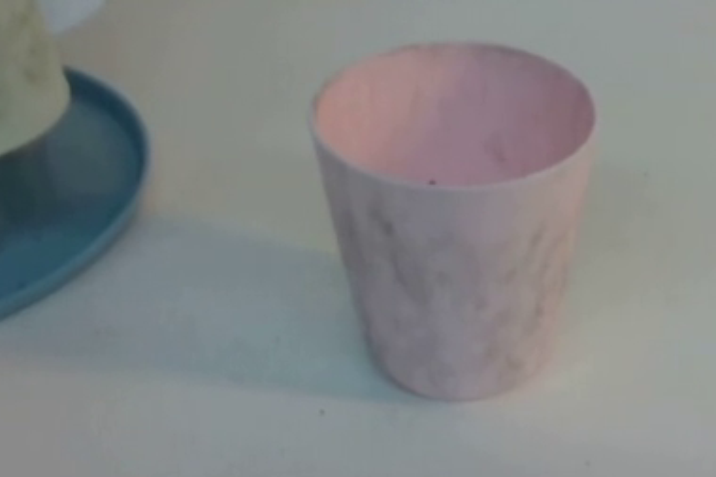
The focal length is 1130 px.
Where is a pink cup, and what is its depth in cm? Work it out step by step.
Location: (456, 149)
Edge pixels: (453, 44), (453, 398)
Span in pixels = 398 - 44 = 354 px
Real span ~ 11.0 cm
Distance = focal length * real span / span in pixels = 1130 * 11.0 / 354 = 35.1 cm
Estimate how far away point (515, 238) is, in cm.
31.0
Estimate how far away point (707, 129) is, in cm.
49.0
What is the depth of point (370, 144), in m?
0.350
